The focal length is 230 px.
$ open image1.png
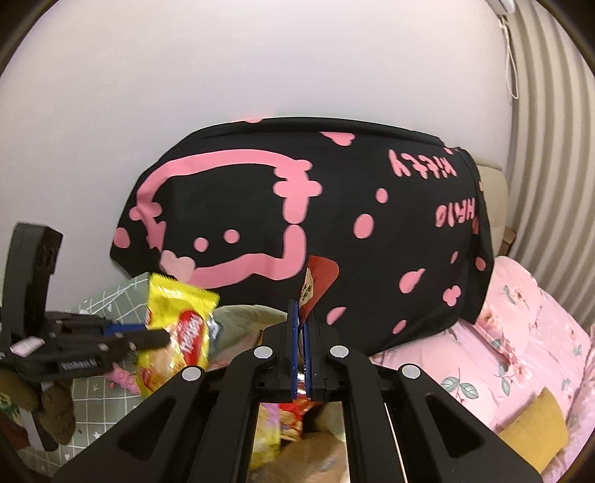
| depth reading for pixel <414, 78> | 17 inches |
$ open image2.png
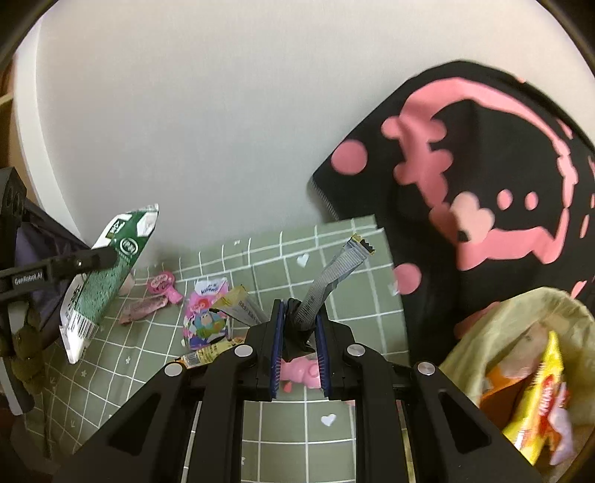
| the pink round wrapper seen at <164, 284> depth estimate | 13 inches |
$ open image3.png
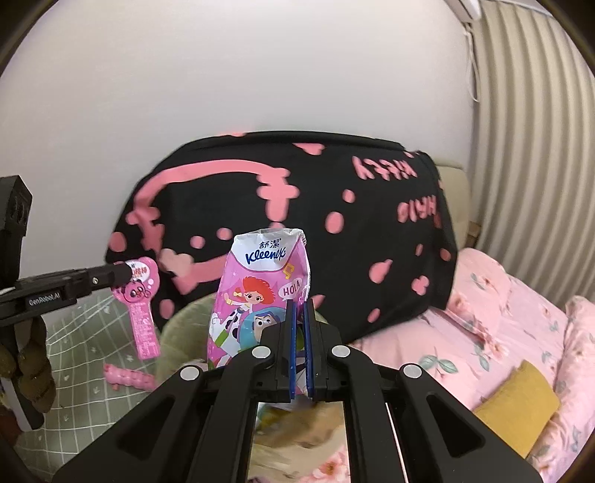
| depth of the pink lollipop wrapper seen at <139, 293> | 7 inches |
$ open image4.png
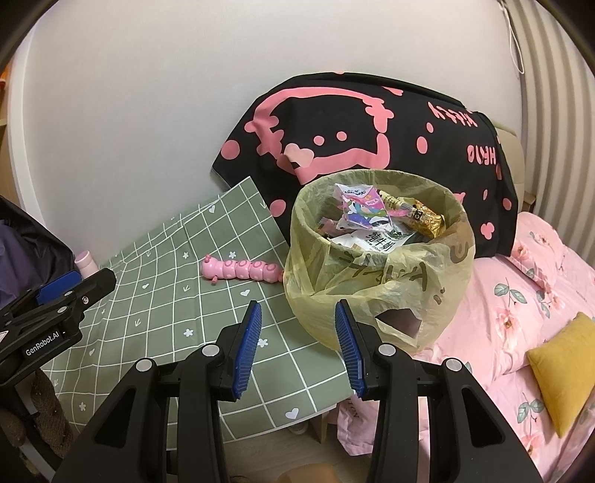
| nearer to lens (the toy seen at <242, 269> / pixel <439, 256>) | Pixel <439, 256> |
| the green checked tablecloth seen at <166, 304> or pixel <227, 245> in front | The green checked tablecloth seen at <166, 304> |
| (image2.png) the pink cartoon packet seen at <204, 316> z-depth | 11 inches |
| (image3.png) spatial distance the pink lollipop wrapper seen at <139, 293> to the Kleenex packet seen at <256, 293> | 5 inches |
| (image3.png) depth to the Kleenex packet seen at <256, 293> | 5 inches |
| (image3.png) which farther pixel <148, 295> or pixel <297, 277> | Pixel <148, 295> |
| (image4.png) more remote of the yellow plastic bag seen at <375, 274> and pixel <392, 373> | The yellow plastic bag seen at <375, 274> |
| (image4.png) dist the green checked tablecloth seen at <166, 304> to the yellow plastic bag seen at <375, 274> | 12 inches |
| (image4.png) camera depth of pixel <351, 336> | 3 inches |
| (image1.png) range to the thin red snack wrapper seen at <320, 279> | 4 inches |
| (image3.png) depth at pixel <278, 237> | 6 inches |
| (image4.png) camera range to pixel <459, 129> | 19 inches |
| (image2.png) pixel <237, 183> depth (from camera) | 11 inches |
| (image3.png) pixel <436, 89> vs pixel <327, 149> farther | Pixel <436, 89> |
